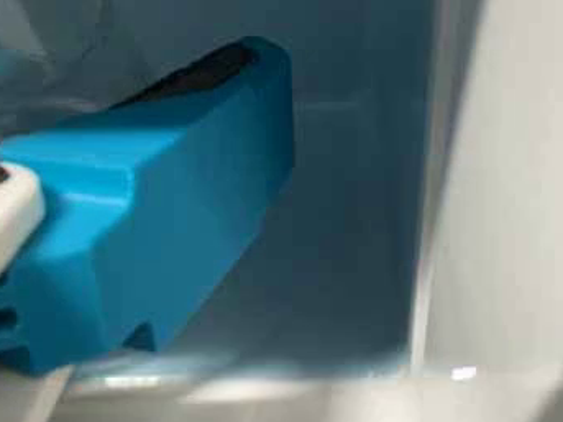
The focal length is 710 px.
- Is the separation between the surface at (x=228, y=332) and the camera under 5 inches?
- no
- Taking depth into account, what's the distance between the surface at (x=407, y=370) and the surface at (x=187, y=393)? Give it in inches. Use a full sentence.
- distance from the surface at (x=407, y=370) to the surface at (x=187, y=393) is roughly 2.3 inches
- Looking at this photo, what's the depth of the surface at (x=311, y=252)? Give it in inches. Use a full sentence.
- Relative to the camera, the surface at (x=311, y=252) sits at a depth of 8.9 inches.
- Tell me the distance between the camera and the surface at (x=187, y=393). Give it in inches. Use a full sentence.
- Looking through the camera, the surface at (x=187, y=393) is about 7.6 inches away.
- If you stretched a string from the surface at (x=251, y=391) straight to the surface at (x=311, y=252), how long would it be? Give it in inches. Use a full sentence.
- distance from the surface at (x=251, y=391) to the surface at (x=311, y=252) is roughly 2.1 inches
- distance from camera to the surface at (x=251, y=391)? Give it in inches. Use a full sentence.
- Relative to the camera, the surface at (x=251, y=391) sits at a depth of 7.6 inches.
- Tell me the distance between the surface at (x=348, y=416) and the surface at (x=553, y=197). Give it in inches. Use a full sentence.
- The distance of the surface at (x=348, y=416) from the surface at (x=553, y=197) is about 4.9 inches.
